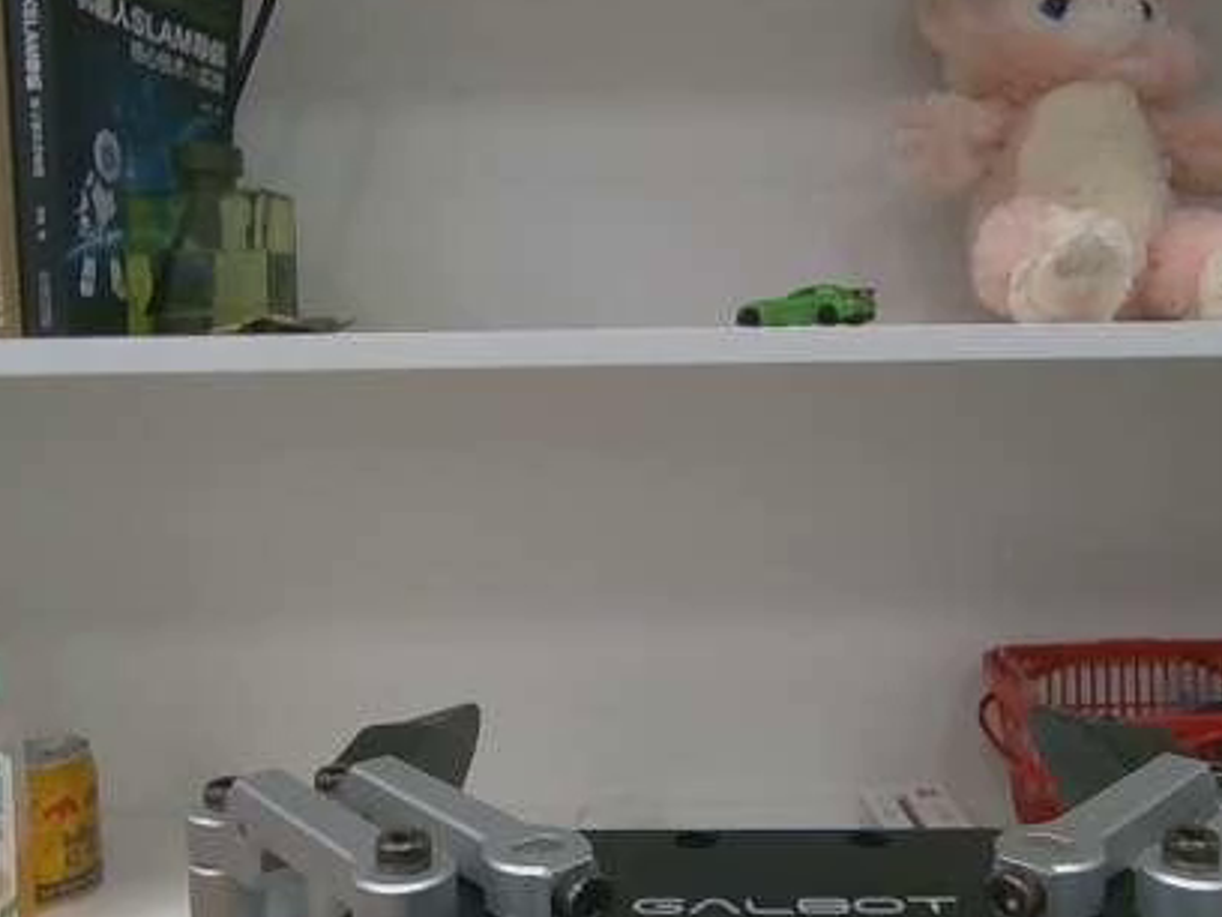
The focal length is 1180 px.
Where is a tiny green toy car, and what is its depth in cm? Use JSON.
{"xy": [828, 304], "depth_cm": 65.5}
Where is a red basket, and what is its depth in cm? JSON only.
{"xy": [1154, 681], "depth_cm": 85.8}
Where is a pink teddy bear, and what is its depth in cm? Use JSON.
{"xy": [1067, 133], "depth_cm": 72.0}
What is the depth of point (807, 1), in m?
0.82
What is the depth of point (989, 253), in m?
0.68
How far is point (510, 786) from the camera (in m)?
0.86
